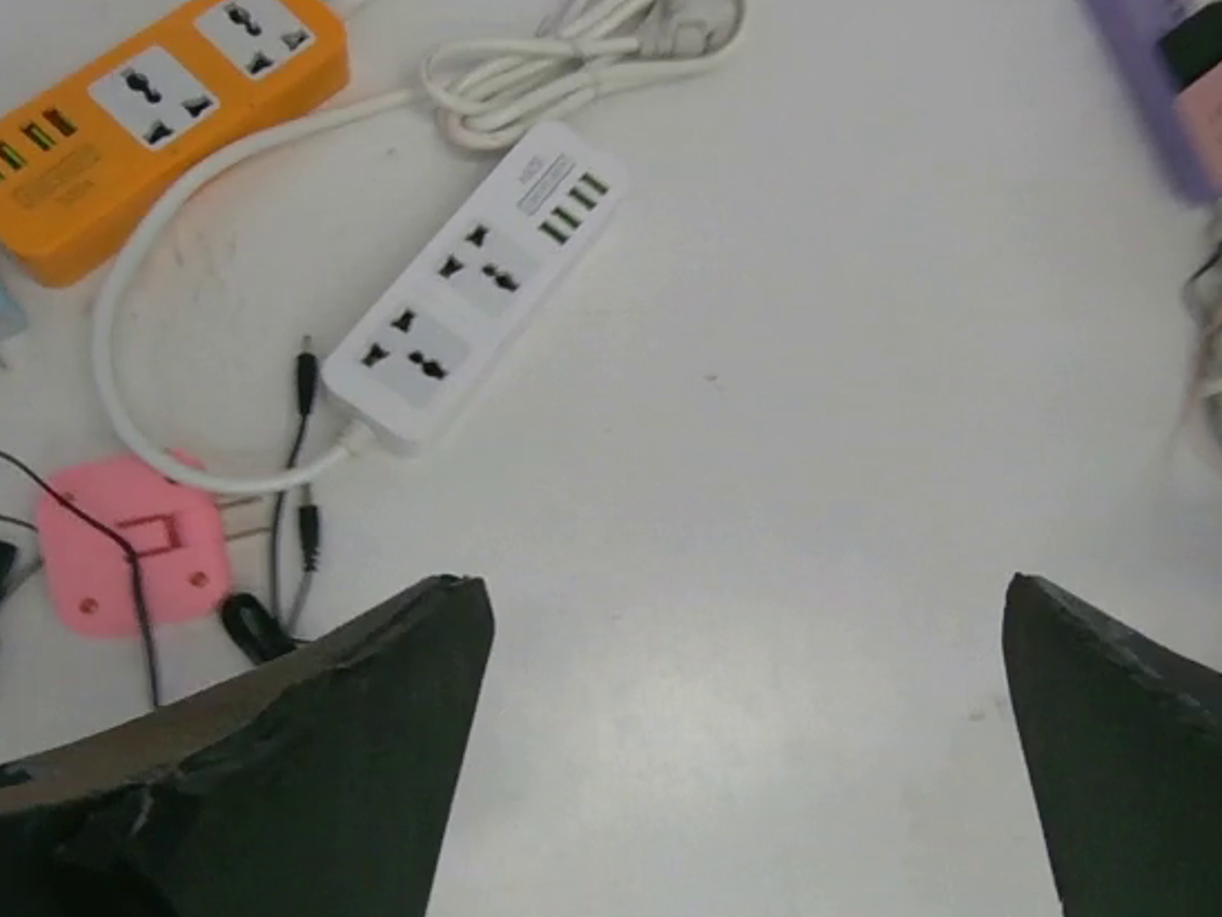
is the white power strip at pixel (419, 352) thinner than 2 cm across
No

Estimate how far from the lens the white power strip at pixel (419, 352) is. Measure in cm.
39.1 cm

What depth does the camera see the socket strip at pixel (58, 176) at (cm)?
36.2 cm

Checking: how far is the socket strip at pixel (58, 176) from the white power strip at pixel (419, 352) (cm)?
14.6 cm

